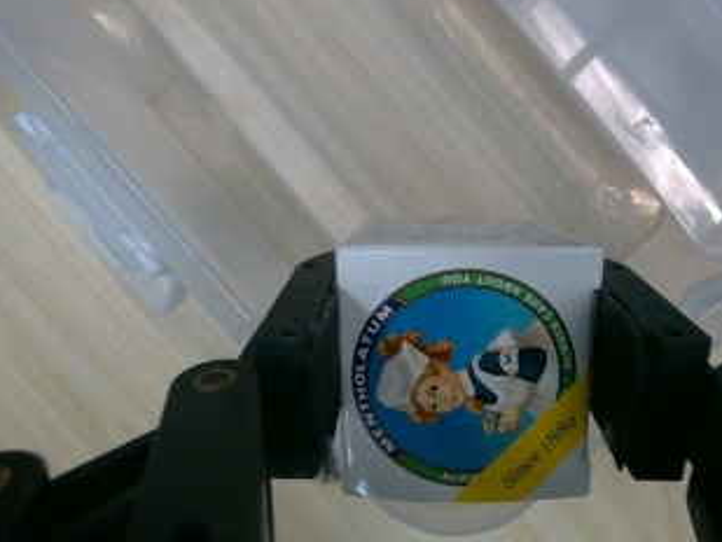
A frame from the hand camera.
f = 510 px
Euclidean distance the small Mentholatum box seen at [468, 293] to the round sticker seen at [461, 360]: 1.1 cm.
the round sticker breadth: 3.5 cm.
